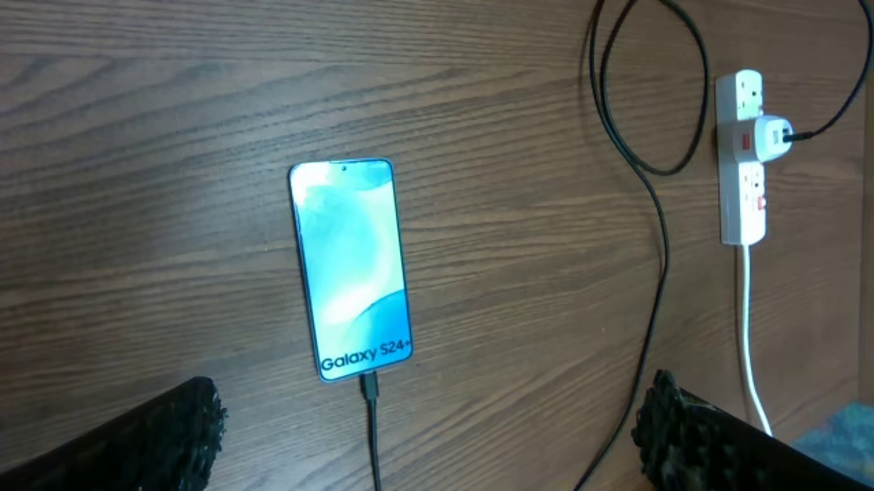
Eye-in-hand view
Query: Going straight to the power strip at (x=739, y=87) from the phone, does the wrist move toward the image's right or left side?
Result: right
Query: If the phone were knocked directly away from the power strip, would it slide toward the right or left edge of the picture?
Result: left
Query: Suppose a radar at the camera lens pinged once. Would the echo off the power strip arrive before the echo off the phone?
Result: no
Query: Of the statements the power strip is nearer or the phone is nearer, regarding closeness to the lens, which one holds?
Result: the phone is nearer
